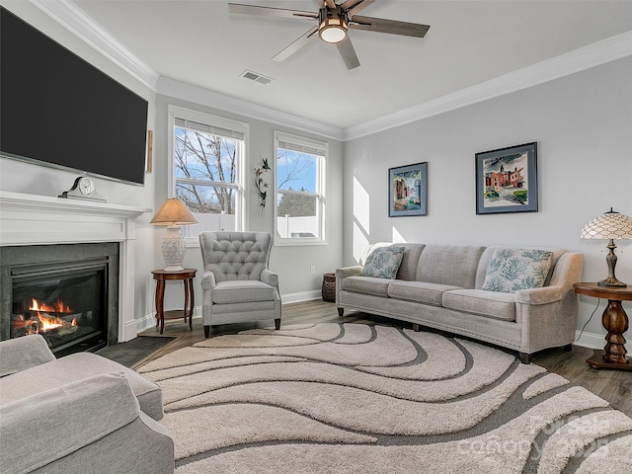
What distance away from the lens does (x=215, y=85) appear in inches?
157

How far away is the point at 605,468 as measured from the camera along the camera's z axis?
1.46 metres

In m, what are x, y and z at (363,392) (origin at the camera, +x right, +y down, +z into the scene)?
(0.29, 0.94, 2.13)

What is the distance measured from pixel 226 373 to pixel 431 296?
1983 mm

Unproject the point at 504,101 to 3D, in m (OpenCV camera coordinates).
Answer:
(2.03, -1.46, 3.80)

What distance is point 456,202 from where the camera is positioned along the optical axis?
422 centimetres

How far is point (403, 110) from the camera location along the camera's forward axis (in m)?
4.71

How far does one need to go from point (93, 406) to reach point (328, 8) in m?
2.21

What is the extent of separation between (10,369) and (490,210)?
4073 mm

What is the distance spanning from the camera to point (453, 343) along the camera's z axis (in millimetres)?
3166

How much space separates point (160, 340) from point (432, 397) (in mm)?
2424

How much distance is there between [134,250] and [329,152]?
10.6 feet

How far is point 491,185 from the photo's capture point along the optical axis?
3.87 meters

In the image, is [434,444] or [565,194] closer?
[434,444]

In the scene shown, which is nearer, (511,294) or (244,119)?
(511,294)

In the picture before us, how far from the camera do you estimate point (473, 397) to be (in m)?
2.09

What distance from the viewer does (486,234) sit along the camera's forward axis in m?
3.94

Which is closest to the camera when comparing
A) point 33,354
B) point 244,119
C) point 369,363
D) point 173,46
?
point 33,354

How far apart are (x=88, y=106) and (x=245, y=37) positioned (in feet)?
4.52

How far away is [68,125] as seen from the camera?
2.56 metres

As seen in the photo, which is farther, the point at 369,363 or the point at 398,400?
the point at 369,363

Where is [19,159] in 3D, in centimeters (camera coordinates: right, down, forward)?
(-187, -49, 223)

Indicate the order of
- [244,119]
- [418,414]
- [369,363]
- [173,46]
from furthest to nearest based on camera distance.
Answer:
1. [244,119]
2. [173,46]
3. [369,363]
4. [418,414]
